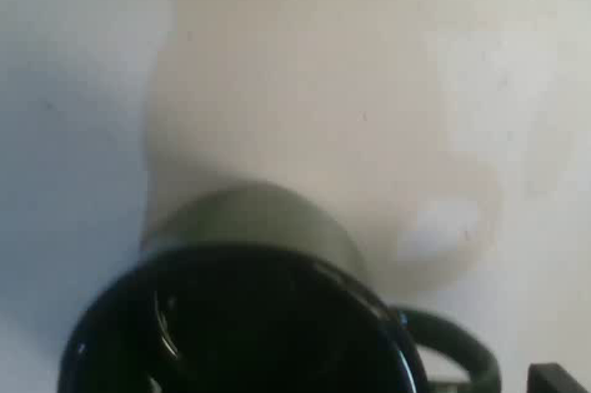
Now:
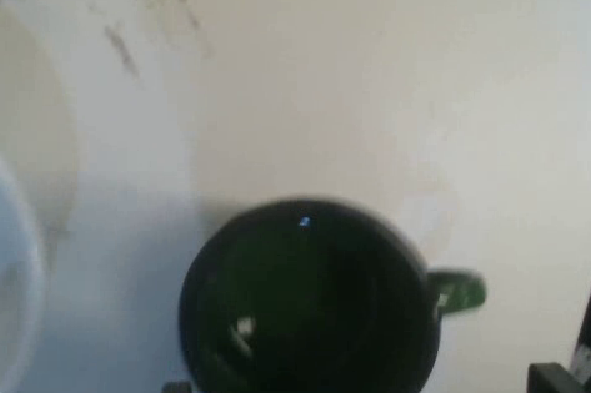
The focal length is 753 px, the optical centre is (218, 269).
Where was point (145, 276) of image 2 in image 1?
[55, 226]
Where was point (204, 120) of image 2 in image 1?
[174, 34]
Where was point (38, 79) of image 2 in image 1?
out of view
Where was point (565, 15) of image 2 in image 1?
out of view
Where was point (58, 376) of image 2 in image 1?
out of view
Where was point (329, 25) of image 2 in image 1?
out of view
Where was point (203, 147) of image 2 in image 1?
[164, 73]
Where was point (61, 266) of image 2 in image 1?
out of view
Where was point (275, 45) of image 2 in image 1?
out of view
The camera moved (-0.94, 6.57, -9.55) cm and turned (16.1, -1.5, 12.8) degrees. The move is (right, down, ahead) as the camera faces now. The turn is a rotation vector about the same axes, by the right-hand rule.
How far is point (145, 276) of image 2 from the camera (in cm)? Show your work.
In image 1: (55, 226)
Lens distortion: small
Without the rotation = (55, 226) rotated by (-16.1, 1.5, -12.8) degrees = (89, 475)
Shift in y = 475 - 276 = 199 px
Pixels from centre = 475 - 269 = 206 px
Depth = (focal length · move down - pixels from centre · move ahead) / shift = (753 · 6.57 - 206 · (-9.55)) / 199 = (4947.21 - (-1967.3)) / 199 = 6914.51 / 199 = 34.7 cm
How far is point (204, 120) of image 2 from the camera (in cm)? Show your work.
In image 1: (174, 34)
Lens distortion: small
Without the rotation = (174, 34) rotated by (-16.1, 1.5, -12.8) degrees = (170, 264)
Shift in y = 264 - 120 = 144 px
Pixels from centre = 264 - 269 = -5 px
Depth = (focal length · move down - pixels from centre · move ahead) / shift = (753 · 6.57 - (-5) · (-9.55)) / 144 = (4947.21 - 47.75) / 144 = 4899.46 / 144 = 34.0 cm
